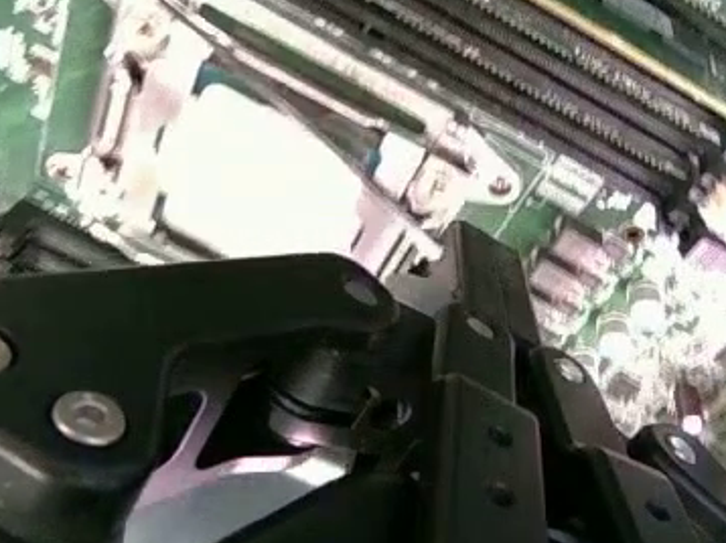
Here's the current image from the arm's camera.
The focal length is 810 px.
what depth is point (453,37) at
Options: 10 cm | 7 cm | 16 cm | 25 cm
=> 16 cm
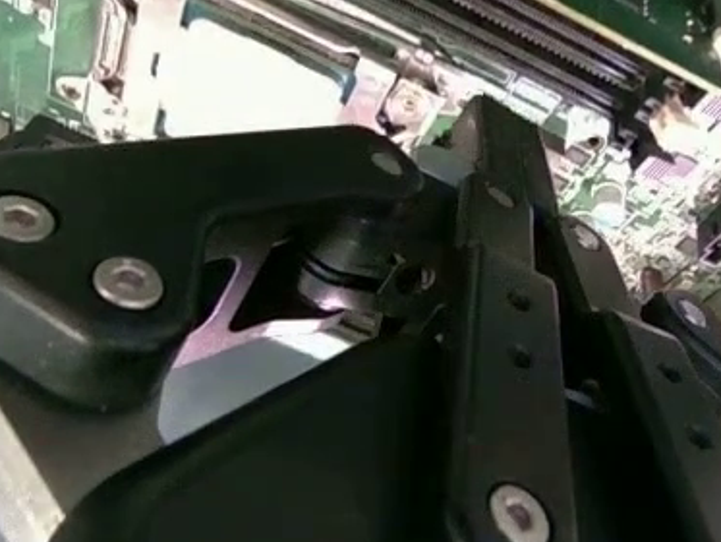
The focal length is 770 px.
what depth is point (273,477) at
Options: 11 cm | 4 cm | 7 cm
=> 7 cm
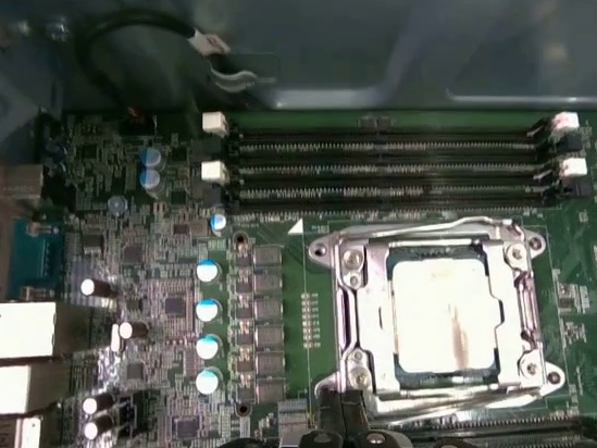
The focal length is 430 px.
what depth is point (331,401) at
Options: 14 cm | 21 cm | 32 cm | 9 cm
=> 14 cm
